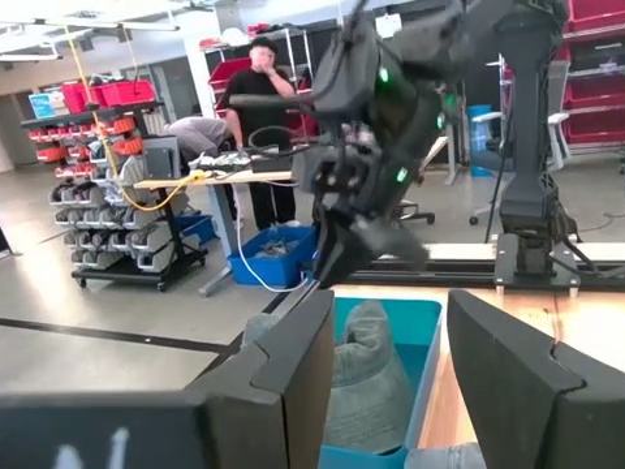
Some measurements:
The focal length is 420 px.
> Along the approach direction, how far must the gripper still advance to reach the hat at pixel (370, 401)? Answer in centimeters. Round it.
24
> Is the hat at pixel (370, 401) higher or lower than the gripper's aim point in the wrist camera, and by what distance? Answer in centimeters. Round it. Positive means up.
-24
